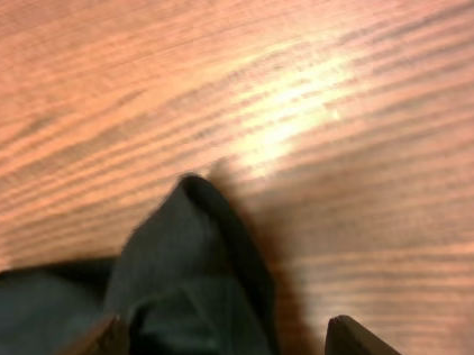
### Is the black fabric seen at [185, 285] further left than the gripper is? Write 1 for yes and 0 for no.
1

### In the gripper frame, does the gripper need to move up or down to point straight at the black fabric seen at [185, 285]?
down

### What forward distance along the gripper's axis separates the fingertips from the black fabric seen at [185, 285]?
2.7 inches

